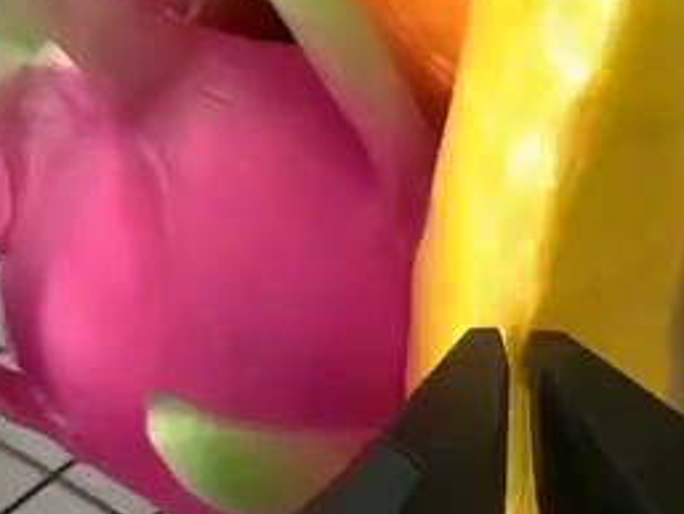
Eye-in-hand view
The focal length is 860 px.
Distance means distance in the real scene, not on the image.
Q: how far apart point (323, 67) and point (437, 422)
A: around 6.3 centimeters
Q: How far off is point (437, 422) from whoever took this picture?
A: around 7.8 centimeters
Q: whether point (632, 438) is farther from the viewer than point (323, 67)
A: no
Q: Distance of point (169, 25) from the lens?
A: around 12.8 centimeters
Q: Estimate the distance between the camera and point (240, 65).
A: around 12.9 centimeters
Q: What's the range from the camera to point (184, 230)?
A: around 12.3 centimeters
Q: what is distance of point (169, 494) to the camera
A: around 13.9 centimeters
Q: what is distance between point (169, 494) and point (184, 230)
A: around 4.3 centimeters
